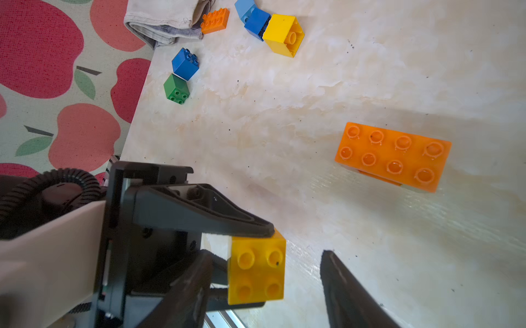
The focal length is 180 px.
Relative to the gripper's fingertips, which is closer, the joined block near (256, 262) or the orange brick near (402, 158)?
joined block
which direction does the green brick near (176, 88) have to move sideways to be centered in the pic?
right
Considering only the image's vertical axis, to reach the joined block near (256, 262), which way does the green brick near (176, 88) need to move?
down
